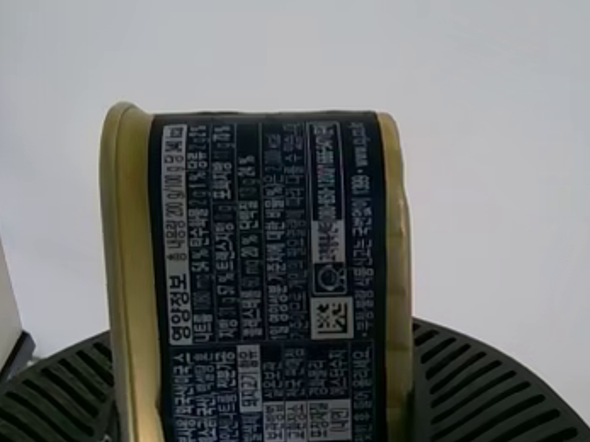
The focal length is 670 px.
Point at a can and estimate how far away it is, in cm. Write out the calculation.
Pixel: (255, 230)
Edges: (115, 366), (410, 344)
Size in pixels = sqrt((410 - 115)**2 + (366 - 344)**2) = 296 px
True size ~ 4.6 cm
Depth = focal length * true size / size in pixels = 670 * 4.6 / 296 = 10.4 cm
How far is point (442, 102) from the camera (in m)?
0.68
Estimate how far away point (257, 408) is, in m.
0.10
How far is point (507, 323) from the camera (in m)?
1.01
